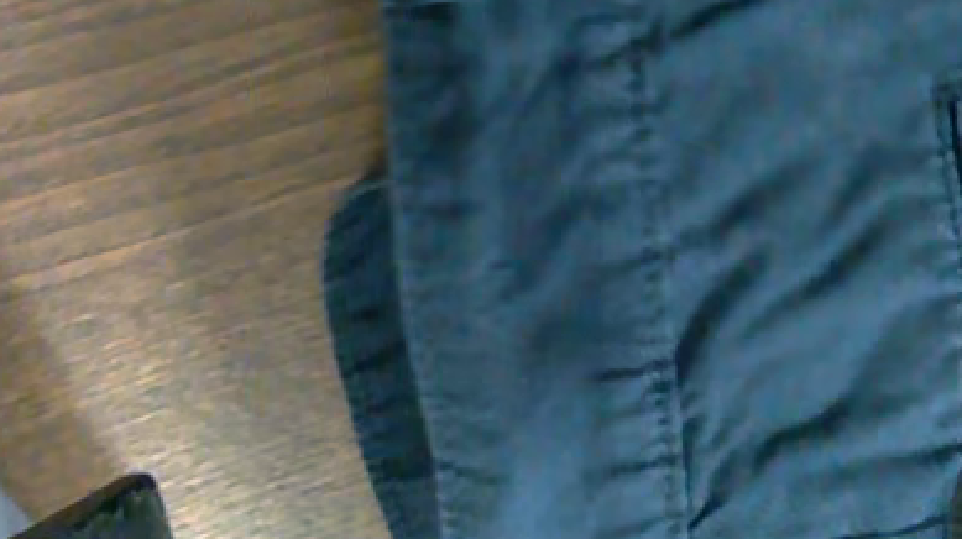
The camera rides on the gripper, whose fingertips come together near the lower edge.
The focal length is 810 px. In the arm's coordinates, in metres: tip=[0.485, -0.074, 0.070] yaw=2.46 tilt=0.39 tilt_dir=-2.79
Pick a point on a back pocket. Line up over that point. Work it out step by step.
Back pocket: pixel (807, 280)
Where the gripper would land: (483, 347)
Error right in the image ≈ 0.077 m
Error up in the image ≈ 0.012 m
Image right, in the arm's axes = (cos(yaw), sin(yaw)) = (cos(2.46), sin(2.46)) = (-0.777, 0.630)
Image up, in the arm's axes = (-sin(yaw), cos(yaw)) = (-0.630, -0.777)
Move = error right * image right + error up * image up = 0.077 * (-0.777, 0.630) + 0.012 * (-0.630, -0.777) = (-0.067, 0.039) m
Goal = tip + move = (0.485, -0.074) + (-0.067, 0.039) = (0.418, -0.035) m
Length of the move = sqrt((-0.067)^2 + 0.039^2) = 0.078 m
Already lined up (within 0.02 m)? 0.078 >= 0.02, so no
